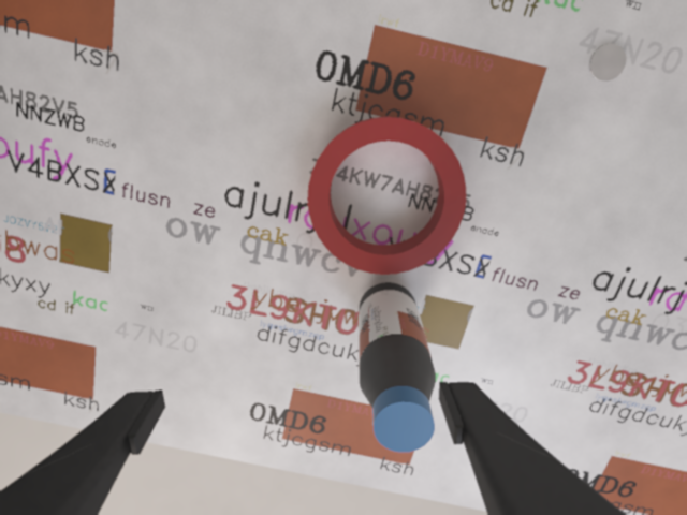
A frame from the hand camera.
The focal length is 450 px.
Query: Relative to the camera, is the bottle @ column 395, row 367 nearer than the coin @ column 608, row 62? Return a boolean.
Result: true
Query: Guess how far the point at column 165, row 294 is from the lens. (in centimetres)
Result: about 35.3 centimetres
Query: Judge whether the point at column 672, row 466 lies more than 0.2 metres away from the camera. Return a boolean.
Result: true
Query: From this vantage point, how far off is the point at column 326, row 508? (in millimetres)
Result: about 1257 millimetres
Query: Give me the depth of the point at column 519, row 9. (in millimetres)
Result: about 282 millimetres
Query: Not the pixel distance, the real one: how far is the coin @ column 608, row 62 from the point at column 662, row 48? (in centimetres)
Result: about 3.5 centimetres
